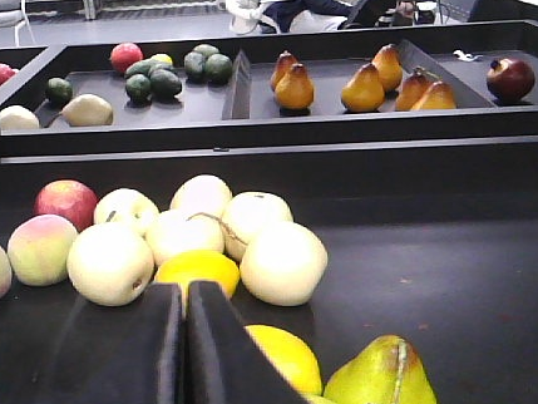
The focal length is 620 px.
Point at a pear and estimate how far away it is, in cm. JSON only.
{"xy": [361, 94], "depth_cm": 112.9}
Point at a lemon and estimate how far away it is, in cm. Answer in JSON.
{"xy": [289, 354], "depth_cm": 45.4}
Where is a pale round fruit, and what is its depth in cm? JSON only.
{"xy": [284, 264], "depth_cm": 57.5}
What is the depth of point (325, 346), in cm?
54.5
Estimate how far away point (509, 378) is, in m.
0.495
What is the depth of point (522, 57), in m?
1.460
